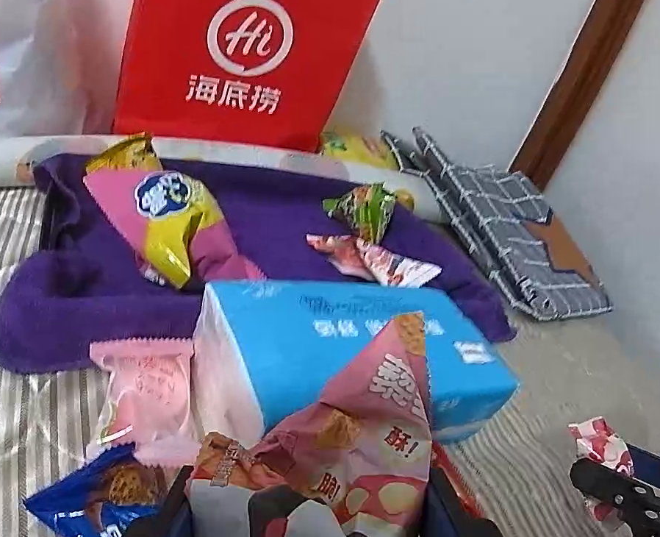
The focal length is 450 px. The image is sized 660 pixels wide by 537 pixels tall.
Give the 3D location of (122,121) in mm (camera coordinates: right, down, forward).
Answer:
(-200, -154, 400)

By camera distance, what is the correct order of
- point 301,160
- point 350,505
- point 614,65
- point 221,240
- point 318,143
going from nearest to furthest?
point 350,505 → point 221,240 → point 301,160 → point 318,143 → point 614,65

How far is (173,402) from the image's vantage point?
18.9 centimetres

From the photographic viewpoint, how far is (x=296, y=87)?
0.45 meters

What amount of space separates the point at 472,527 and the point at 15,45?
424 mm

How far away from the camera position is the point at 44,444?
0.16m

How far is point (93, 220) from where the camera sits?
312 mm

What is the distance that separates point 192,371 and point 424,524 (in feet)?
0.51

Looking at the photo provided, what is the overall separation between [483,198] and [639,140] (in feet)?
1.06

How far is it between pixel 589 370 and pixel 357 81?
0.46 meters

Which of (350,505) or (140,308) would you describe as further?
(140,308)

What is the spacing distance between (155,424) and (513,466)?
21.4 centimetres

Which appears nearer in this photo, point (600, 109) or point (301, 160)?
point (301, 160)

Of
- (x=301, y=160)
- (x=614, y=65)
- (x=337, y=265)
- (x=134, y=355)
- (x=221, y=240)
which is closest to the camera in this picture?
(x=134, y=355)

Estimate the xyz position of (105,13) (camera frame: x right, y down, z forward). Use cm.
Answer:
(-23.6, -29.7, 39.9)

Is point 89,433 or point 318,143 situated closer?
point 89,433

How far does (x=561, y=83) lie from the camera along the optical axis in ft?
2.26

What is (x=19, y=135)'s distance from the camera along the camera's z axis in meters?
0.32

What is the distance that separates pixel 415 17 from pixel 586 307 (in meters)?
0.44

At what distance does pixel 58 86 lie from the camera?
1.096 ft

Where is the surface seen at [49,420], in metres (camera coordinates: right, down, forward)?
(-0.129, 0.064, 0.170)

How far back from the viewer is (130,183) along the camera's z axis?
254mm

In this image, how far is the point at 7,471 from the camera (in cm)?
14.1
